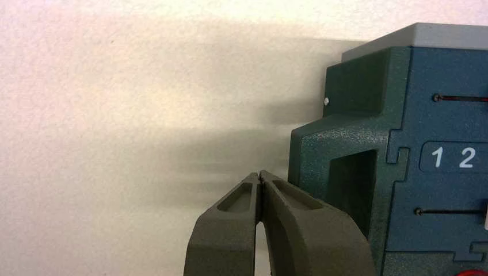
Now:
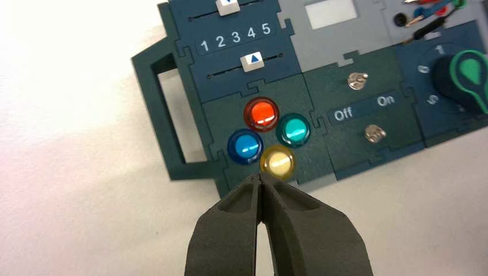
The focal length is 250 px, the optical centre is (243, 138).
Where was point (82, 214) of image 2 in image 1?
[186, 109]
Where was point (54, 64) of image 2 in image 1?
out of view
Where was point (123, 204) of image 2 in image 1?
[250, 117]
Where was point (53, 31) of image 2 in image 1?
out of view
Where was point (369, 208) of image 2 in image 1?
out of view
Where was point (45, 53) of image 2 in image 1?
out of view
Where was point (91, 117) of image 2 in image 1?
out of view
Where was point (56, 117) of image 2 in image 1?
out of view
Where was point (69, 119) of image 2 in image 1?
out of view
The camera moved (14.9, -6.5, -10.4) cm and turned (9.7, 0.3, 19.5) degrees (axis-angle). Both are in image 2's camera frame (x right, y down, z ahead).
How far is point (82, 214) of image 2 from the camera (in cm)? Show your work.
In image 1: (186, 109)
Lens distortion: small
With the camera's turn undone = (186, 109) rotated by (-9.7, -0.3, -19.5) degrees = (185, 172)
Parallax in x = 185 − 82 = 103 px
Pixels from centre = 185 − 243 = -58 px
Depth = (focal length × move right − pixels from centre × move ahead) / parallax = (250 × 14.9 − (-58) × (-10.4)) / 103 = (3725 − 603.2) / 103 = 3121.8 / 103 = 30.3 cm
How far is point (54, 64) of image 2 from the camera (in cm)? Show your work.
In image 1: out of view, so can't triangulate
Depth ≈ 30.1 cm
